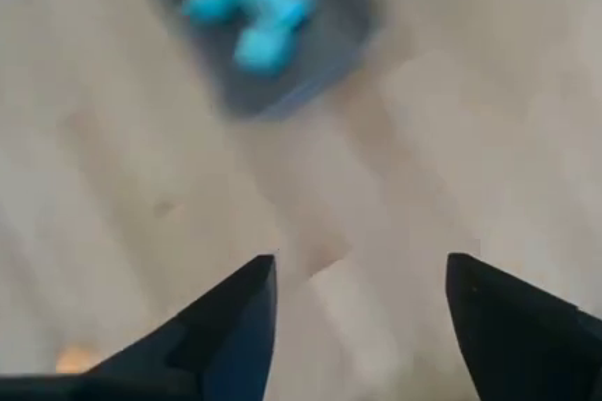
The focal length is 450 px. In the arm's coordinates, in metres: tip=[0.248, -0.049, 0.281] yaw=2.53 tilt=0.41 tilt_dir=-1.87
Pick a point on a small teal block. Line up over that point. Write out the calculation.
Small teal block: pixel (263, 52)
Going straight down, the gripper lands at: (380, 228)
Offset right in the image ~ -0.097 m
Offset up in the image ~ 0.149 m
Image right, in the arm's axes = (cos(yaw), sin(yaw)) = (cos(2.53), sin(2.53)) = (-0.819, 0.574)
Image up, in the arm's axes = (-sin(yaw), cos(yaw)) = (-0.574, -0.819)
Move = offset right * image right + offset up * image up = -0.097 * (-0.819, 0.574) + 0.149 * (-0.574, -0.819) = (-0.006, -0.178) m
New position = tip + move = (0.248, -0.049) + (-0.006, -0.178) = (0.242, -0.227) m
Distance to move = sqrt((-0.006)**2 + (-0.178)**2) = 0.178 m
Lined up already (within 0.02 m)? 0.178 >= 0.02, so no
